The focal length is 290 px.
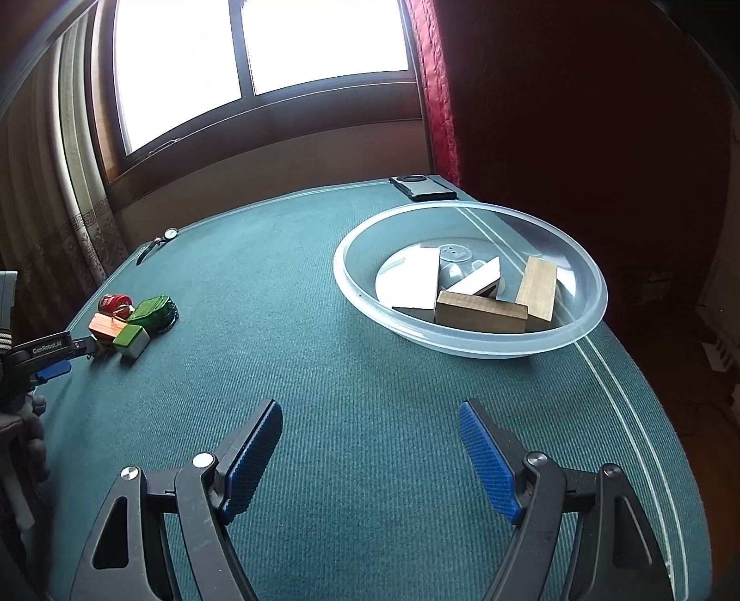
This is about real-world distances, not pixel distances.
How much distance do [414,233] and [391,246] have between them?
0.113ft

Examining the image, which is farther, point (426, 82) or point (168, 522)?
point (426, 82)

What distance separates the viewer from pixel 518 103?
0.356m

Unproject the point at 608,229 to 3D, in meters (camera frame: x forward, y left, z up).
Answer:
(0.509, -0.603, 0.245)

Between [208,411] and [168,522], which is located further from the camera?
[208,411]

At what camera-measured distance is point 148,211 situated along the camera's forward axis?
2.108ft

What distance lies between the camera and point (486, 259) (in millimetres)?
261

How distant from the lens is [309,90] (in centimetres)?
58.4

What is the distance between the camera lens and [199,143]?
55.9 centimetres

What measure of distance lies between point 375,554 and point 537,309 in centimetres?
18.2

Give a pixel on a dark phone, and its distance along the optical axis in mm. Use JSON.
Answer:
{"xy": [422, 186], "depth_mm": 444}

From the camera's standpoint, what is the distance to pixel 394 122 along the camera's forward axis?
1.938 feet

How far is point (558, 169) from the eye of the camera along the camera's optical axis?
0.432m

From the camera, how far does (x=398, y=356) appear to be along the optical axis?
183 mm

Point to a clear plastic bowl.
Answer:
(587, 304)

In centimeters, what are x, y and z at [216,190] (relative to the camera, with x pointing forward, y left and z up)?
(65.0, 43.5, 37.7)

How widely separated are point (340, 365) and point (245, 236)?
0.302 metres

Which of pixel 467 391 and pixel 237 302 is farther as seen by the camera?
pixel 237 302

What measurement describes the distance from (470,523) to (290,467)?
0.095 m
